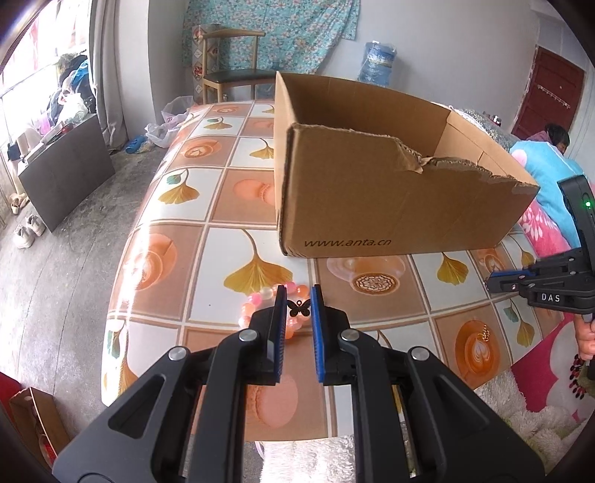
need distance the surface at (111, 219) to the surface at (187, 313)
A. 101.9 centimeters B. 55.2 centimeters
A. 101.9 centimeters
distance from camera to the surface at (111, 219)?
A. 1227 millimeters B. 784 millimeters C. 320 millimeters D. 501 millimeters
B. 784 millimeters
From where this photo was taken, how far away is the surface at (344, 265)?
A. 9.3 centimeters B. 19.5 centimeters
B. 19.5 centimeters
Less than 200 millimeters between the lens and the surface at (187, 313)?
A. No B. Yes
B. Yes
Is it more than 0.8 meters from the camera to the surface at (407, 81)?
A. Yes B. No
A. Yes
